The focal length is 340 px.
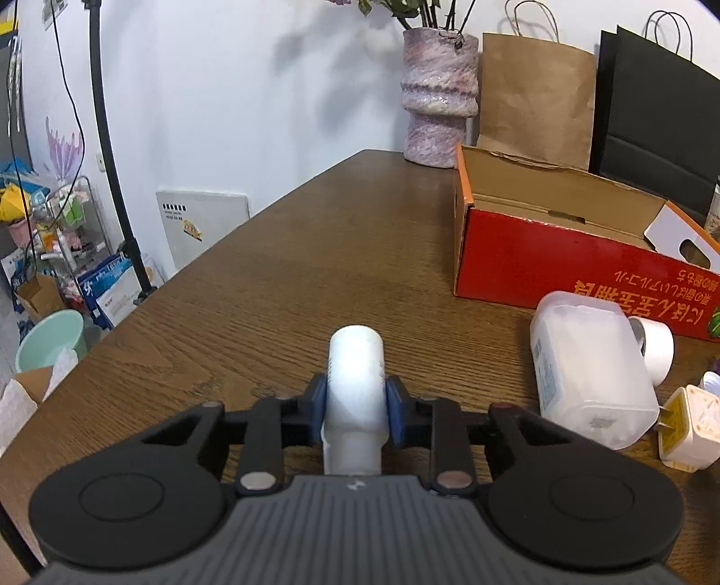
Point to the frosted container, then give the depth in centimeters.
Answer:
(585, 360), 13.8 centimeters

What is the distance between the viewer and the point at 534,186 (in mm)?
374

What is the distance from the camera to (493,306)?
0.763ft

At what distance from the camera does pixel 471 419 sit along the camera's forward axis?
0.10m

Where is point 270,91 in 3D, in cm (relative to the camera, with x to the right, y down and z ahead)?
(-20.5, -48.8, 65.6)

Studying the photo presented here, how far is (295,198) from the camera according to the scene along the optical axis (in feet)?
1.32

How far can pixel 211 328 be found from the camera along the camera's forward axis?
0.21 m

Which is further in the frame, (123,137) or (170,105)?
(123,137)

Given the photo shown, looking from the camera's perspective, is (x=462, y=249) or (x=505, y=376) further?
(x=462, y=249)

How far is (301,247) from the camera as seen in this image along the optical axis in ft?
0.98

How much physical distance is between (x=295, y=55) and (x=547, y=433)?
2.592ft

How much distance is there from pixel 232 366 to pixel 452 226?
0.26 meters

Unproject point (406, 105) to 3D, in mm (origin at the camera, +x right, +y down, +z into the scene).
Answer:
(80, -319, 481)

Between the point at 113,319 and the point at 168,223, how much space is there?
426 mm

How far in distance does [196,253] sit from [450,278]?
3.364ft

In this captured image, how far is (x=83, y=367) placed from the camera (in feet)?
0.58

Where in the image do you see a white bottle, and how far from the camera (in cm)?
(355, 383), 13.5 cm

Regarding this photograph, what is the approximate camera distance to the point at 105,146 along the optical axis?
0.47 meters

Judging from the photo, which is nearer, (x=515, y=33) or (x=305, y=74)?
(x=515, y=33)
